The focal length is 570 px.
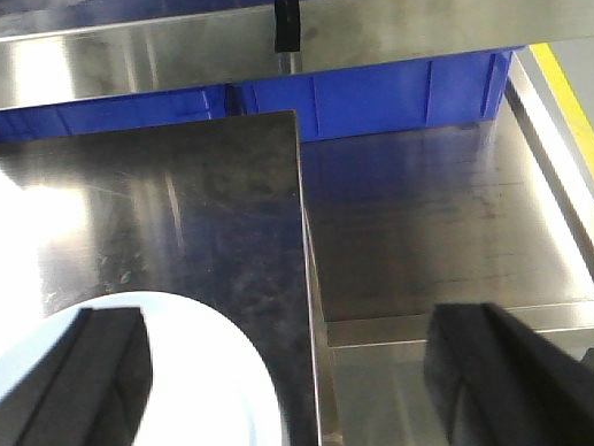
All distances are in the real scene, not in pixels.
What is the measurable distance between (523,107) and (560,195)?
0.724ft

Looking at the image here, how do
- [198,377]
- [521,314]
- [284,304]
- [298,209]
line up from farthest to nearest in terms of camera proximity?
[521,314], [298,209], [284,304], [198,377]

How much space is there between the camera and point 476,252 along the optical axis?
0.877 m

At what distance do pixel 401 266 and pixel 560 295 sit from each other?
216mm

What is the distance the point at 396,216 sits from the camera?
37.19 inches

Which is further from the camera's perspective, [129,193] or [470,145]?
[470,145]

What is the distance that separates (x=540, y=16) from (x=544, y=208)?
0.573 m

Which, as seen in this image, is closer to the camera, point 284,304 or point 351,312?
point 284,304

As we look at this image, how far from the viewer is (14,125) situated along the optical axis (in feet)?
3.067

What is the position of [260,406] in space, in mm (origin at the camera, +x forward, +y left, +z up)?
(300, 19, -94)

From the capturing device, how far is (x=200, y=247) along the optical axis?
39.1 centimetres

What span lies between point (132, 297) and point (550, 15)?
0.337m

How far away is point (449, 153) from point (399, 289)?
0.306 meters

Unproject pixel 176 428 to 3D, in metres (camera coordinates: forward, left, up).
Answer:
(0.310, 0.064, -0.109)

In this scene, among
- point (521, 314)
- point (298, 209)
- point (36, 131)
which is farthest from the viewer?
point (36, 131)

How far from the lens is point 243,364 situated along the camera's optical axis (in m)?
0.315

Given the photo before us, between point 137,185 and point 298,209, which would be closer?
point 298,209

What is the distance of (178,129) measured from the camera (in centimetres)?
47.7

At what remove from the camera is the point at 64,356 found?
0.298 ft

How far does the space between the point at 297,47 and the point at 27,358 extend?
0.271m

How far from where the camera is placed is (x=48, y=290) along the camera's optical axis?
1.257 feet

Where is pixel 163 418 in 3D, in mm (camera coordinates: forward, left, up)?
(315, 72, -106)

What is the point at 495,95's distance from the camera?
3.339 ft
